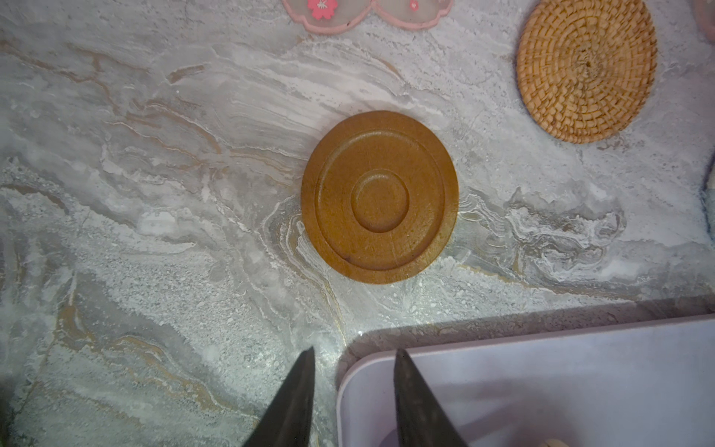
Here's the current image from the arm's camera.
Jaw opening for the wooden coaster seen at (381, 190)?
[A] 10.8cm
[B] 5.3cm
[A] 10.8cm
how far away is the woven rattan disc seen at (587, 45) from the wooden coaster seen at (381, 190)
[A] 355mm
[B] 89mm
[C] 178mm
[C] 178mm
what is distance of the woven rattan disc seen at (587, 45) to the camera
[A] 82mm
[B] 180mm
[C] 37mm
[B] 180mm
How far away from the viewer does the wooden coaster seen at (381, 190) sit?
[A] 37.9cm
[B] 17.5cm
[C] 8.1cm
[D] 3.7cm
[B] 17.5cm
